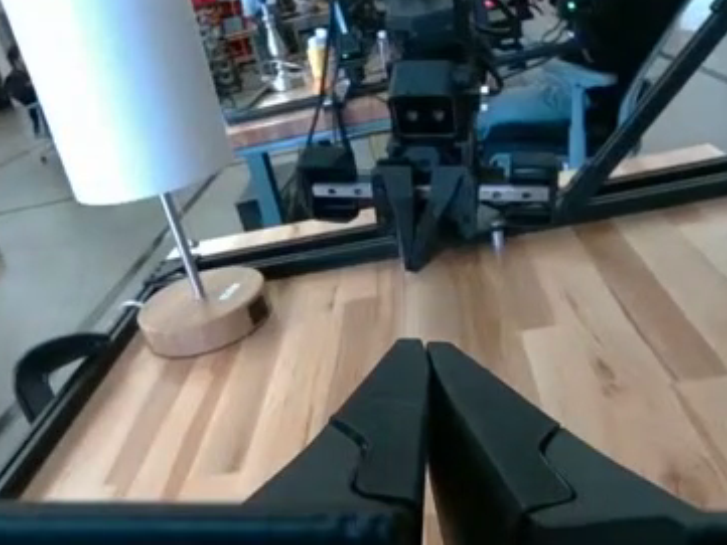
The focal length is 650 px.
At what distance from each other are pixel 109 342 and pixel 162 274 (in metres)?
0.154

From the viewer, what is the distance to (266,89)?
213.5cm

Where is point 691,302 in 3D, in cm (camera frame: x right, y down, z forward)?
(27.3, 2.5, 54.1)

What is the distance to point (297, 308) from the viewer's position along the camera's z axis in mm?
698

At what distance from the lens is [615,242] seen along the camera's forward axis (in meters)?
0.671

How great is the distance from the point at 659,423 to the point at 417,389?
0.397 m

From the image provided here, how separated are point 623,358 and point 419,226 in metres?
0.198

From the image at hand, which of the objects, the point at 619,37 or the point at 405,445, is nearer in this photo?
the point at 405,445

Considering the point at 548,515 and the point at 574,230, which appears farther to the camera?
the point at 574,230

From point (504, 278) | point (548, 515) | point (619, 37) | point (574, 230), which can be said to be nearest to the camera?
point (548, 515)

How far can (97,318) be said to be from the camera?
302.1 cm

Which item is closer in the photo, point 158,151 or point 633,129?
point 158,151

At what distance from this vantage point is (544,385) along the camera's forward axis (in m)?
0.489

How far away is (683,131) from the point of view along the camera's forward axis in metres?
2.999

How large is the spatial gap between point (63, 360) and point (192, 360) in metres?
0.129

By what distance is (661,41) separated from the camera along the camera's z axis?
6.161 ft

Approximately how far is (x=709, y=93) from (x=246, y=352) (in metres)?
3.607

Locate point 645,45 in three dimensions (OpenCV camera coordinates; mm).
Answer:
(822, -664, 1887)

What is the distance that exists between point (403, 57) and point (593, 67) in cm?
166.0

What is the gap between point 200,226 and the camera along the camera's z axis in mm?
3715

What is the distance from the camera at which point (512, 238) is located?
0.734 meters

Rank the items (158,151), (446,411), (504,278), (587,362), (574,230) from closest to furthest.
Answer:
(446,411) < (587,362) < (158,151) < (504,278) < (574,230)

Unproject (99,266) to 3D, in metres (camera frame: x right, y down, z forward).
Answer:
(-1.481, -0.034, 3.654)
